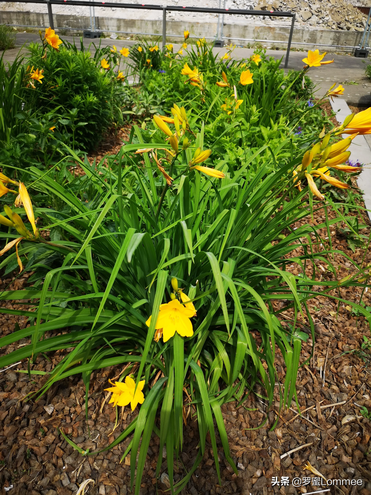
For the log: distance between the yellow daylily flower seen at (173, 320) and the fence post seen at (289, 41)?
approximately 4.04 m
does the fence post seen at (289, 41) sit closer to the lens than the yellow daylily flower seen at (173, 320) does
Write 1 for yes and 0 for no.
0
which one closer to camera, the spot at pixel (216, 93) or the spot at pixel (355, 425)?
the spot at pixel (355, 425)
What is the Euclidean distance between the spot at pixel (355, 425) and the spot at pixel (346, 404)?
approximately 0.07 m
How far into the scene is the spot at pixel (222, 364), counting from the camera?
approximately 1.14 m
